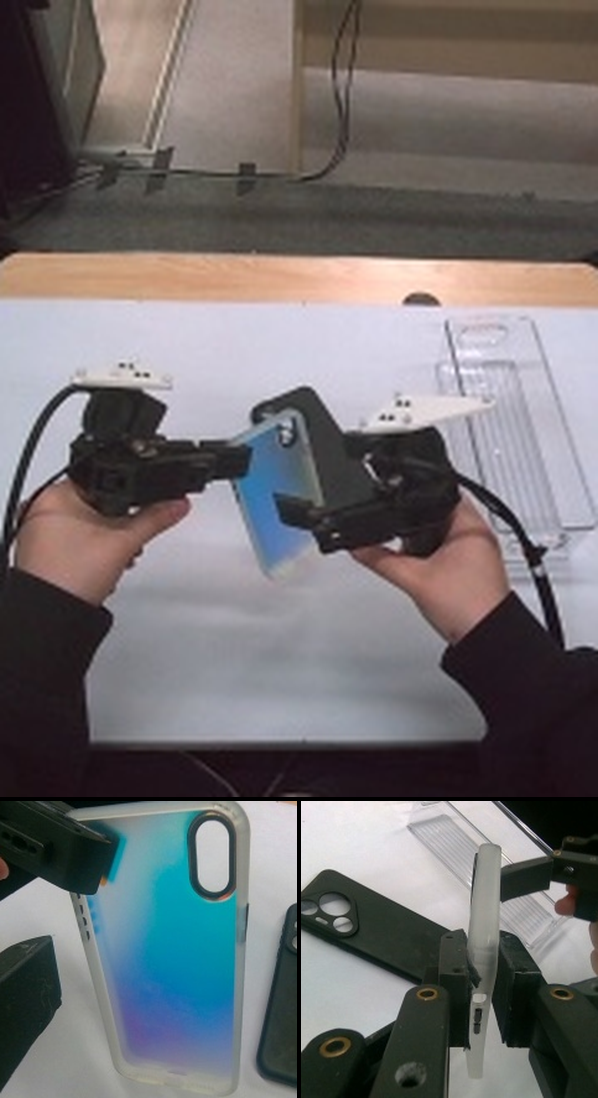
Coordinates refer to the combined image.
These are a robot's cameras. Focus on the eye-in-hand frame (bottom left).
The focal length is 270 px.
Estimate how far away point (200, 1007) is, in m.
0.136
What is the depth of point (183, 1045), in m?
0.153
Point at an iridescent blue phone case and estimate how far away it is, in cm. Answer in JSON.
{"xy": [169, 963], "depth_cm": 12.9}
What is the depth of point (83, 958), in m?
0.304
